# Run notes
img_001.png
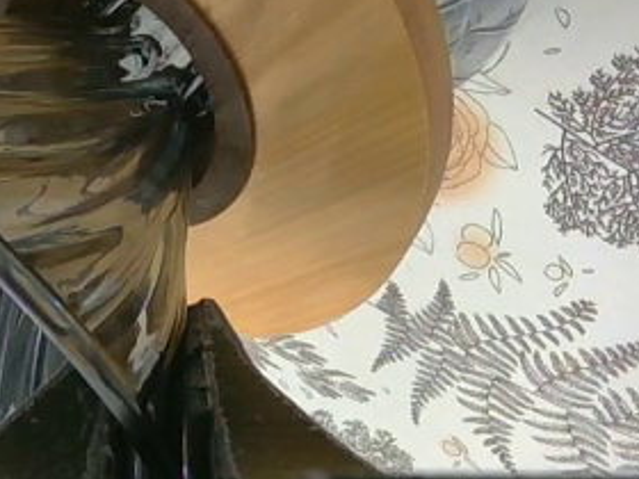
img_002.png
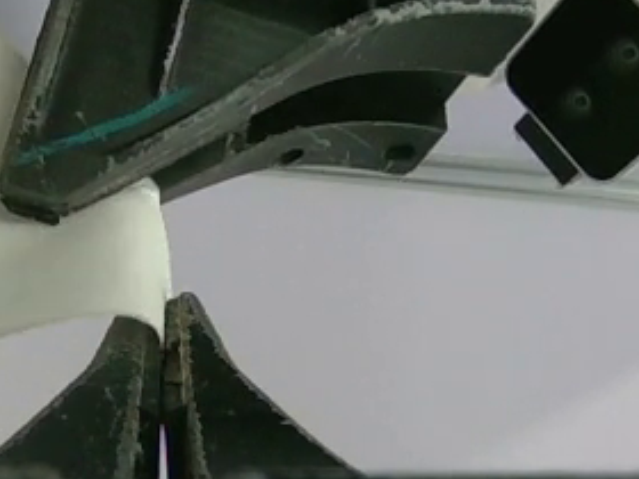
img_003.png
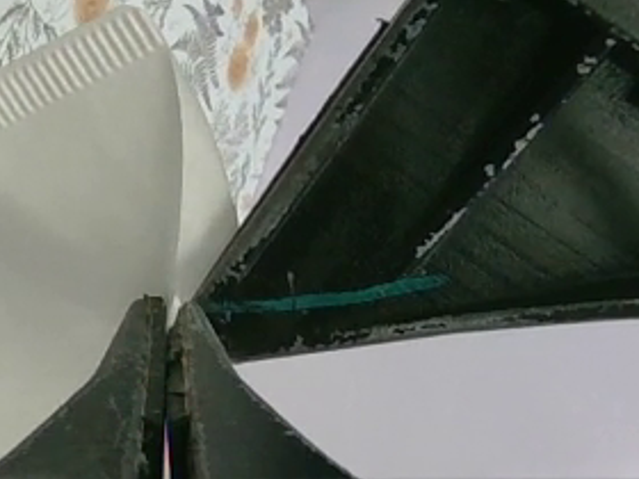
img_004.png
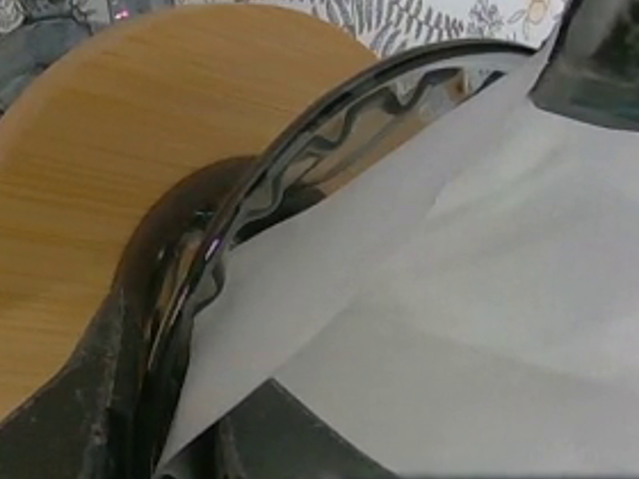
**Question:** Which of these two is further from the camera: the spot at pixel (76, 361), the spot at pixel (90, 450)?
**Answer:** The spot at pixel (76, 361)

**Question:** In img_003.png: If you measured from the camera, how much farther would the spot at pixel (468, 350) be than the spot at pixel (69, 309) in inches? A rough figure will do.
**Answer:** About 25 inches

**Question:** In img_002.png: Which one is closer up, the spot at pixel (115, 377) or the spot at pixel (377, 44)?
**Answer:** The spot at pixel (115, 377)

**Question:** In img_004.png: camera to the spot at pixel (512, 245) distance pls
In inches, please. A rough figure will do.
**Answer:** About 6 inches

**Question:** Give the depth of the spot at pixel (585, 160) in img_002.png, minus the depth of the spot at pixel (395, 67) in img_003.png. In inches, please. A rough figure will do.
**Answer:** 4 inches

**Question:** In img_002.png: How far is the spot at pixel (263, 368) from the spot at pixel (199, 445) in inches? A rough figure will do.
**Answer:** About 32 inches

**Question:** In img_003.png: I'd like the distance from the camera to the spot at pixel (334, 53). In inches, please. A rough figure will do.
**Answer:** About 37 inches

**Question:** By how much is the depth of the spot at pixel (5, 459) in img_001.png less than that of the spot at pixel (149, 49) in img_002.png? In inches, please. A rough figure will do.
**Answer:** 4 inches

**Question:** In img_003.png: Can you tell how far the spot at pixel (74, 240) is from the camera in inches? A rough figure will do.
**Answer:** About 6 inches

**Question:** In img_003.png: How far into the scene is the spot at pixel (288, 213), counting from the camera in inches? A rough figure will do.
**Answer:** About 6 inches

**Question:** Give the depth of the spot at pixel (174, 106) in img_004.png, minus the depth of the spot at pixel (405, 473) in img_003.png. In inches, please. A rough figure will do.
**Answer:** -25 inches

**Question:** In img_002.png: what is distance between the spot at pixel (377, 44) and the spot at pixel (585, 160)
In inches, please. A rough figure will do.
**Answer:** About 3 inches

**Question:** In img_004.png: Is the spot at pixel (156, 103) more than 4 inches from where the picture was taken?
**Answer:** Yes

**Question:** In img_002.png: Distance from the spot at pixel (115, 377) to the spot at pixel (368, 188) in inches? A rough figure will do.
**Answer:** About 36 inches

